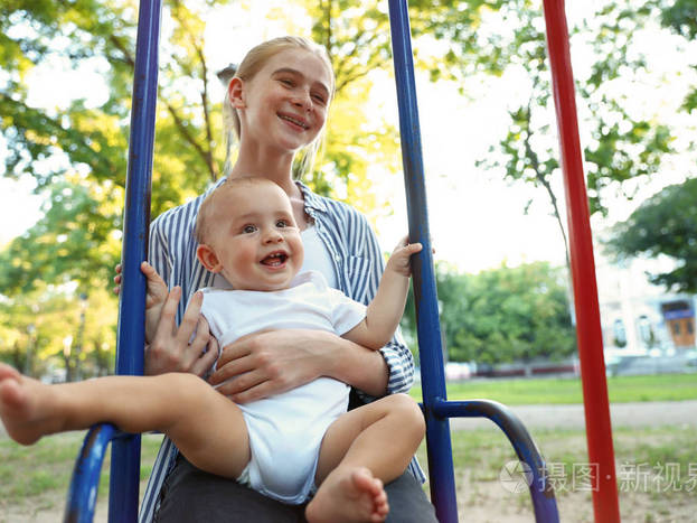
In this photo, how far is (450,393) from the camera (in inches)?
508

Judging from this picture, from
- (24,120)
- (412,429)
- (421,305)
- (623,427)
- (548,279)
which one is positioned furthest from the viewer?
(548,279)

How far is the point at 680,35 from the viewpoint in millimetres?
6816

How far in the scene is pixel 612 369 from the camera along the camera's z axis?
21.1 metres

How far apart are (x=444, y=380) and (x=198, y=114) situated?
533 cm

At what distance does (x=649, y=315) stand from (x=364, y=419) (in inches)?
1362

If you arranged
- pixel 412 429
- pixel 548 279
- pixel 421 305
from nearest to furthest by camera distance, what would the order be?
pixel 412 429
pixel 421 305
pixel 548 279

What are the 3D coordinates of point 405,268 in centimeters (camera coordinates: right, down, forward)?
(12, 1, 132)

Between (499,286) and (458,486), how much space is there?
21.2 metres

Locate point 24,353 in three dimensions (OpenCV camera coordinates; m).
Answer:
(-12.76, 3.61, 24.34)

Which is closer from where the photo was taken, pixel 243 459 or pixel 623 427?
pixel 243 459

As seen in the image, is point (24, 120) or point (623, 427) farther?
point (623, 427)

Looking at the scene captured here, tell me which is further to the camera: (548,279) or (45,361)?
(45,361)

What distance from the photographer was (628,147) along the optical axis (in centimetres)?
522

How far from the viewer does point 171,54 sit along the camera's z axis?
19.1 ft

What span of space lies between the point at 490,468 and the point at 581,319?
375 centimetres

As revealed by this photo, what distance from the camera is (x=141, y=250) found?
1.23 m

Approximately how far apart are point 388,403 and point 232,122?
1.01 metres

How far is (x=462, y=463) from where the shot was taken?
514 cm

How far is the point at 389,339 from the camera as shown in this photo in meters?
1.28

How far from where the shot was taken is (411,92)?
141cm

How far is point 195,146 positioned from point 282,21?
141 cm

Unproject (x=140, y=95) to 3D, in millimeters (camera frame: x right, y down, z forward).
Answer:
(-442, -352, 1312)
